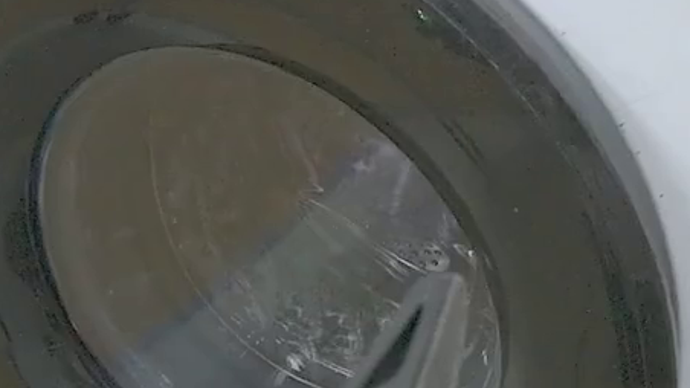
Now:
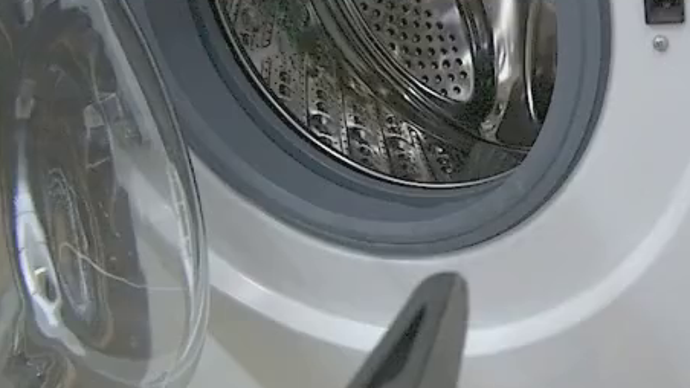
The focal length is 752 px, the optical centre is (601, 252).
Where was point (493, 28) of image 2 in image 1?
hidden
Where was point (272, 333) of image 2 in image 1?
out of view
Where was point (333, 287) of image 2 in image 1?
out of view
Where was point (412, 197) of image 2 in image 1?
out of view
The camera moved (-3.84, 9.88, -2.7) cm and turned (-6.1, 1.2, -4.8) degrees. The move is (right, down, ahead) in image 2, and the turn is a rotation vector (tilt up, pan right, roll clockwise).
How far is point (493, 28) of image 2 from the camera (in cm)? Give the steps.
Same point in image 1: hidden, so can't triangulate
Depth by eye ~ 84.0 cm
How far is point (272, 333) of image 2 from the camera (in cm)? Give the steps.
Same point in image 1: out of view, so can't triangulate
Depth by eye ~ 59.8 cm
